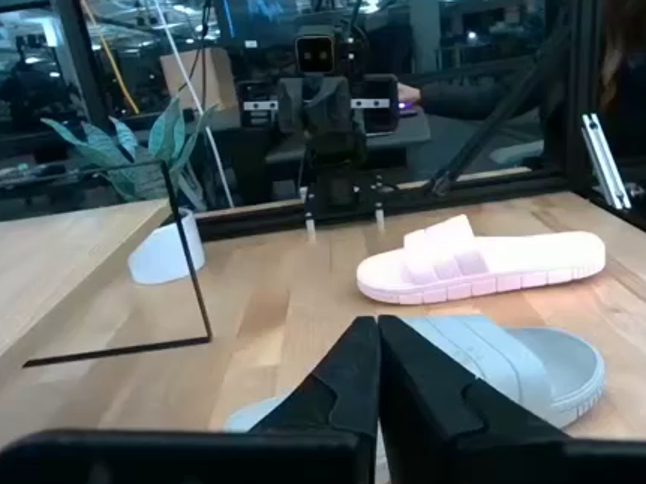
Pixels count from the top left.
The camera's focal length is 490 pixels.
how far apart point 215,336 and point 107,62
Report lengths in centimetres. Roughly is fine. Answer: 97
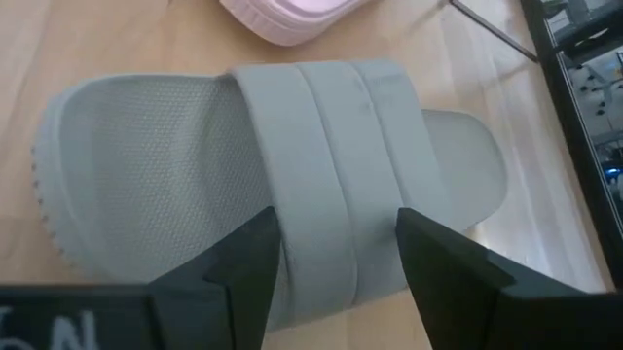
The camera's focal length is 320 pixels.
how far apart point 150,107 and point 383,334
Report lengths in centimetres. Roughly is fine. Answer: 15
